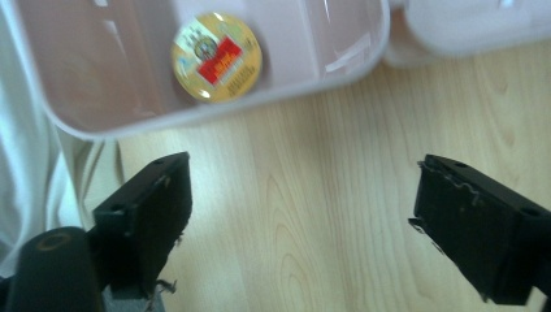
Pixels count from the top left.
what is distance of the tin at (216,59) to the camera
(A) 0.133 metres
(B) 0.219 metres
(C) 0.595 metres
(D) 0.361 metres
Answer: (B) 0.219 metres
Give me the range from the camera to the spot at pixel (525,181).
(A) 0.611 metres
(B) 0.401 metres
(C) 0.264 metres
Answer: (C) 0.264 metres
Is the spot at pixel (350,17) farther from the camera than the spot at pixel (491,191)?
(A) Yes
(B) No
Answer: (A) Yes
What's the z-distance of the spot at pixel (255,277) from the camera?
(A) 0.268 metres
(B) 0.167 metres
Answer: (A) 0.268 metres
